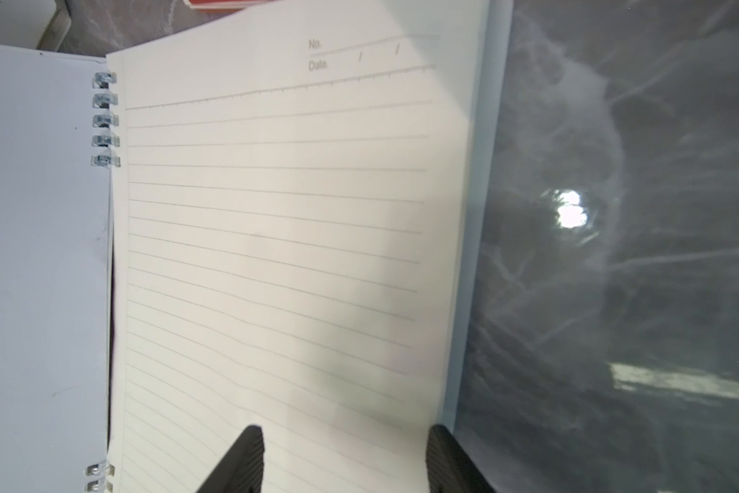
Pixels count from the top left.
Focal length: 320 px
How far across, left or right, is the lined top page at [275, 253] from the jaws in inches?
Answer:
Left by 1.2 inches
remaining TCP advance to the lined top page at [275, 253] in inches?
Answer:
2.3 inches
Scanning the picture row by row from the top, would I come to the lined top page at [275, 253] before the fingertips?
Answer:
Yes
